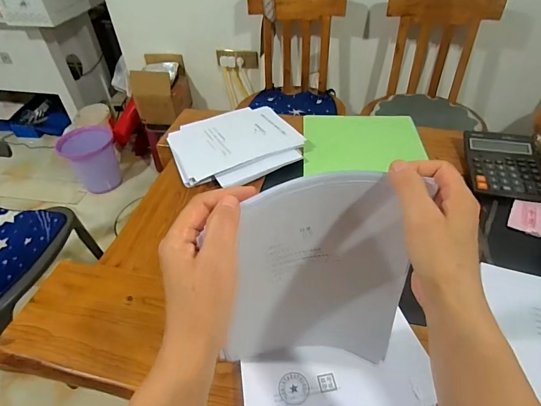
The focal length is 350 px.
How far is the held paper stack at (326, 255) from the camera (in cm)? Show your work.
Endpoints: (372, 171), (372, 363)
Real size ≈ 21.3 cm
Size in pixels = 363 − 171 = 192 px
Depth = focal length × real size ÷ size in pixels = 350 × 21.3 ÷ 192 = 38.8 cm
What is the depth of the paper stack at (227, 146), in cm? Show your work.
Endpoints: (178, 172), (302, 135)
Real size ≈ 32.8 cm
Size in pixels = √((302 − 178)² + (172 − 135)²) = 129 px
Depth = focal length × real size ÷ size in pixels = 350 × 32.8 ÷ 129 = 89.0 cm
